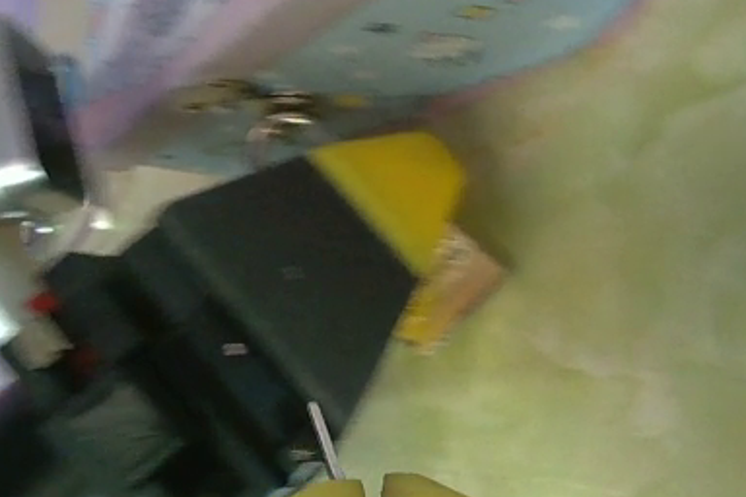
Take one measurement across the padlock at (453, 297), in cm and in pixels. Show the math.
Actual size ≈ 2.8 cm
Edges: (425, 350), (480, 248)
Apparent size = √((480 - 425)² + (350 - 248)²) = 116 px
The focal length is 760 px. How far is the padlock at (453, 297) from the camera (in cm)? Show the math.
Depth = focal length × actual size / apparent size = 760 × 2.8 / 116 = 18.3 cm
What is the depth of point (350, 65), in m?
0.177
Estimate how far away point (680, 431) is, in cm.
14.5
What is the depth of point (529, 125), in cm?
18.6
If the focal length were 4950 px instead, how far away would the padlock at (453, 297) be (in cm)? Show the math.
Depth = focal length × actual size / apparent size = 4950 × 2.8 / 116 = 119.5 cm
